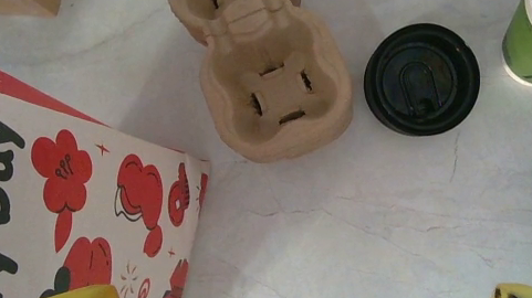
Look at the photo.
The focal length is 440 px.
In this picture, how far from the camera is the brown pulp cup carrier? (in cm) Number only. 36.6
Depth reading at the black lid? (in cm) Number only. 36.4
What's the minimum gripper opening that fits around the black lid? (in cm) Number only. 9.1
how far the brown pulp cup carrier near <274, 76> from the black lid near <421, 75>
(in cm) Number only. 12.3
